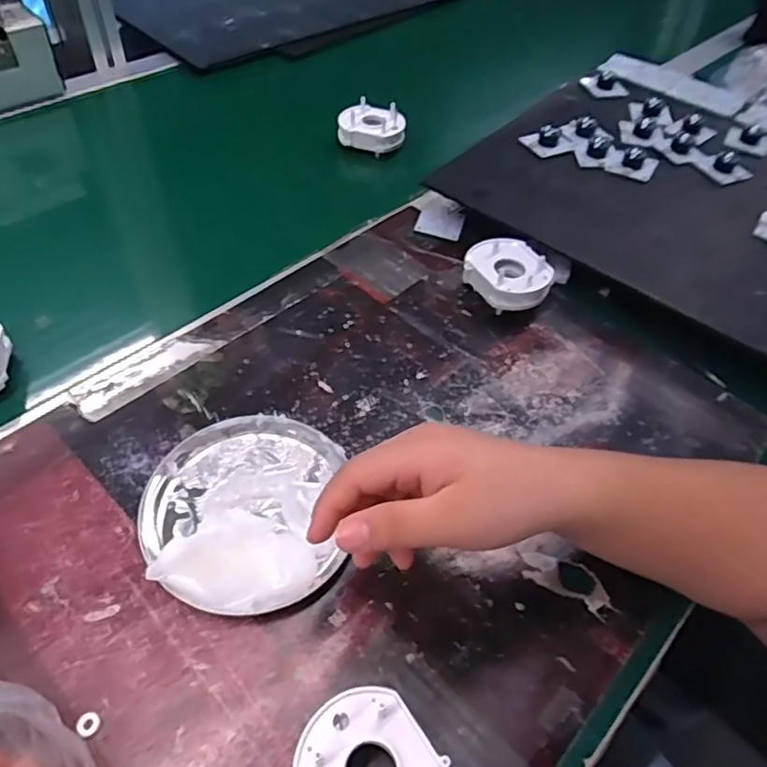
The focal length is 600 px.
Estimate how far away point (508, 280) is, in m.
0.484
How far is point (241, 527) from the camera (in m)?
0.351
